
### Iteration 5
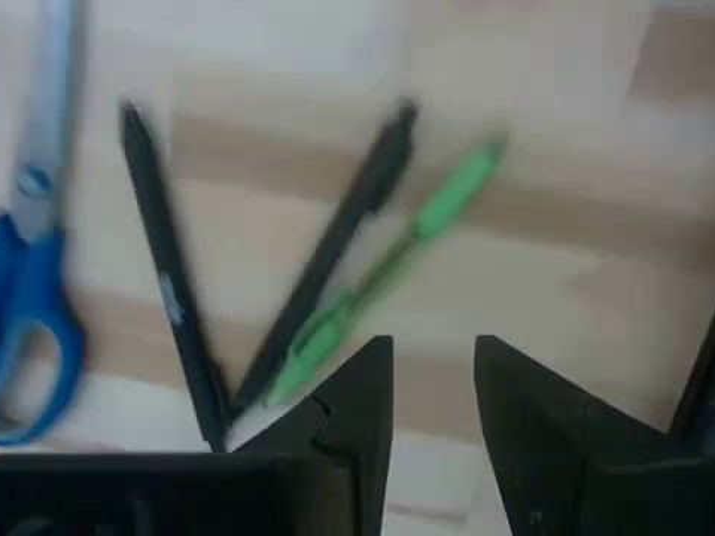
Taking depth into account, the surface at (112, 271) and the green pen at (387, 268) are 112 mm apart.
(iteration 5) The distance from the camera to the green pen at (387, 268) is 185 mm.

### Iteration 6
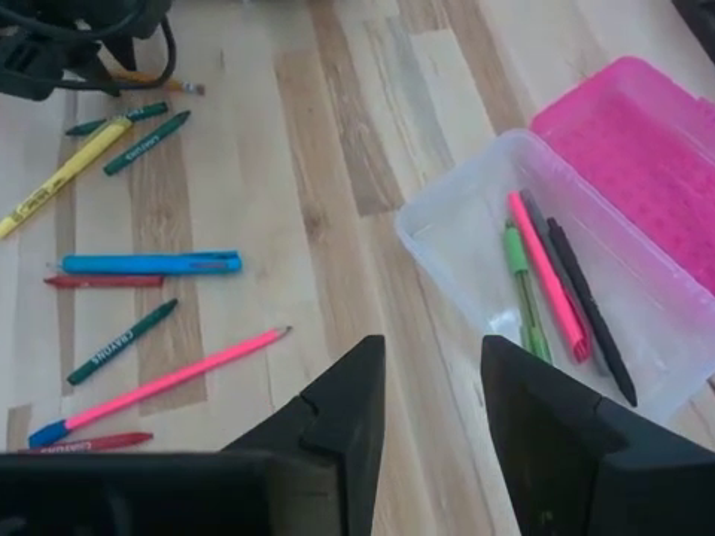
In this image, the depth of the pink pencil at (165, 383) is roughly 339 mm.
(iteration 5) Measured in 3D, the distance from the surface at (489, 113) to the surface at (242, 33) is 91 mm.
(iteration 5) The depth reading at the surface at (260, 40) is 171 mm.
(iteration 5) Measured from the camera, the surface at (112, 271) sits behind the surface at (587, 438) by 141 mm.
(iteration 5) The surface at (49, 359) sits 214 mm from the camera.
